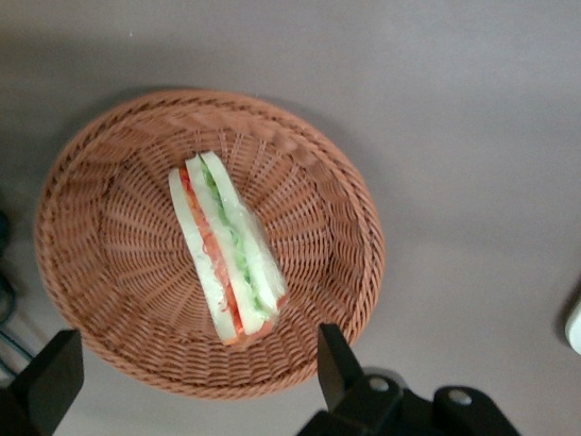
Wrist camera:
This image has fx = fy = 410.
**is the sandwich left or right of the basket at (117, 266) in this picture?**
Right.

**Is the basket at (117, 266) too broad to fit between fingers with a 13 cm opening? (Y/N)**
Y.

